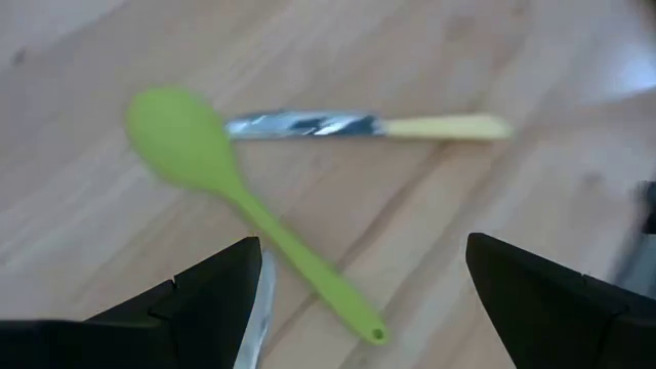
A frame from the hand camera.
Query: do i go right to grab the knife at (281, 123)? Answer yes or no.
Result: no
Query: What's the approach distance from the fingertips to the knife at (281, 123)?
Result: around 10.3 centimeters
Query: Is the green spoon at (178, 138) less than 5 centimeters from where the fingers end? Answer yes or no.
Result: no
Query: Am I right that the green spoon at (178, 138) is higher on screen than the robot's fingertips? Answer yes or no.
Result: yes
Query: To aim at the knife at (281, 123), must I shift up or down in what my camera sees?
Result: up
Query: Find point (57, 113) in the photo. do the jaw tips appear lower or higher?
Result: lower
